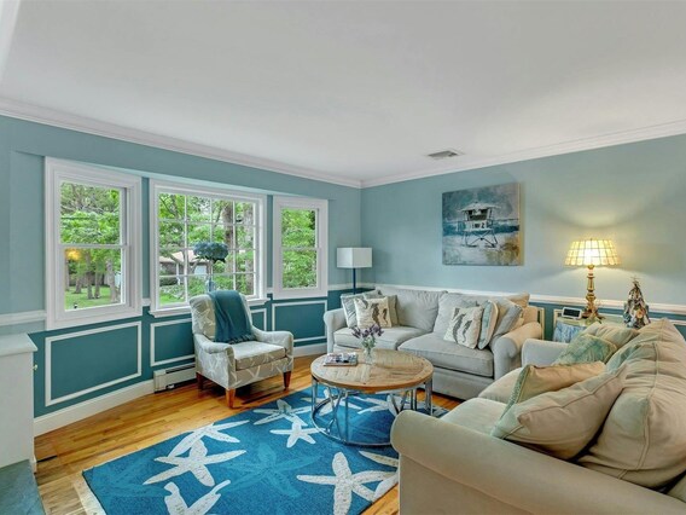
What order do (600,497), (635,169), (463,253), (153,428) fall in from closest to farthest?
(600,497)
(153,428)
(635,169)
(463,253)

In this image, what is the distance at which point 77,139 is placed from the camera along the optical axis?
3066 millimetres

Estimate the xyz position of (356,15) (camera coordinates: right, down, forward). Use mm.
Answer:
(65, -1119, 1729)

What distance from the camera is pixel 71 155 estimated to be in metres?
3.04

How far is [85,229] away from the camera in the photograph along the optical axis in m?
3.32

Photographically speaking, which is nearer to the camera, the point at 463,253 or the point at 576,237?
the point at 576,237

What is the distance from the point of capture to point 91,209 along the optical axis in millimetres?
3362

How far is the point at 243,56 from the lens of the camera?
2097 mm

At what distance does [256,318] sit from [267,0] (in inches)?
142

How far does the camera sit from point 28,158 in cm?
286

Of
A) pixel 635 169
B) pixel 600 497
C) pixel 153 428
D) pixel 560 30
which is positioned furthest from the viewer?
pixel 635 169

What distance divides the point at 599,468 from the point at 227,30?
236 cm

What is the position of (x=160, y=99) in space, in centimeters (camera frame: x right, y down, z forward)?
(-130, -112, 267)

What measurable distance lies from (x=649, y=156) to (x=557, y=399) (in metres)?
3.23

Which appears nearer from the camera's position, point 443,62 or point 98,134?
point 443,62

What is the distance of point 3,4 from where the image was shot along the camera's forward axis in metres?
1.70

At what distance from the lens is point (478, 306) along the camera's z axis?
3.69 m

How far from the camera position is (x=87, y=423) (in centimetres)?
302

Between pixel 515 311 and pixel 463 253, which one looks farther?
pixel 463 253

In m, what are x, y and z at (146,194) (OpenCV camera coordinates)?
(-1.94, -0.63, 3.72)

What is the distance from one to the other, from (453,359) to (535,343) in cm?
76

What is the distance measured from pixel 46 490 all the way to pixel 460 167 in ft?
15.3

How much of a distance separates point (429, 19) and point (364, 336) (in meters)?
2.19
